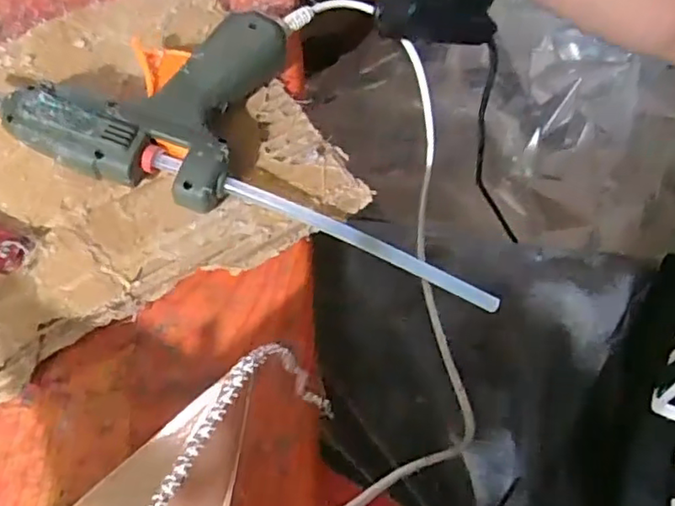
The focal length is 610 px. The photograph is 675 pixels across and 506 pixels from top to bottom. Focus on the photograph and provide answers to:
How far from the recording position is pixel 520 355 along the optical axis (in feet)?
1.275

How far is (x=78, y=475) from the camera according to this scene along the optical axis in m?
0.254

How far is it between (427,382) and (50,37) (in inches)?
11.63

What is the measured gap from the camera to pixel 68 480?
0.832 feet

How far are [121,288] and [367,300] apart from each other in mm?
153

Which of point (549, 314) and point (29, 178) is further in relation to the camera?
point (549, 314)

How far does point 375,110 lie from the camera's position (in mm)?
573

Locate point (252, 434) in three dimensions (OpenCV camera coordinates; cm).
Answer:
(-3.6, 7.7, 26.1)

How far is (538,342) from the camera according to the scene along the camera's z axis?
39.2 centimetres

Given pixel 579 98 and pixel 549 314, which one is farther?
pixel 579 98

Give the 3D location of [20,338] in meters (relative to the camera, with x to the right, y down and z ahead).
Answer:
(-0.138, 0.037, 0.267)

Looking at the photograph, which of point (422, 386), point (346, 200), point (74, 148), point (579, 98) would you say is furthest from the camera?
point (579, 98)

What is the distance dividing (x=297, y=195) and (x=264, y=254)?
0.034 m

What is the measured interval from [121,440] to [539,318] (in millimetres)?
262

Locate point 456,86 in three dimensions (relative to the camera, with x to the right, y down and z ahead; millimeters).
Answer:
(119, -166, 603)

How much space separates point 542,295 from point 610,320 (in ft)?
0.158

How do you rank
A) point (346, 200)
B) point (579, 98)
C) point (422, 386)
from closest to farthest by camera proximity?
point (346, 200)
point (422, 386)
point (579, 98)

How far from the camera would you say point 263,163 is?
312 mm

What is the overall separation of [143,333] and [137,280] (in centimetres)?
2.5

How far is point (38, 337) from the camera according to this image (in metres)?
0.268

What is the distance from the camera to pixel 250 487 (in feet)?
0.820

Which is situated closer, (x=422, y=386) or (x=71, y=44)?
(x=71, y=44)

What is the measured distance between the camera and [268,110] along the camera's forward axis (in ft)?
1.078
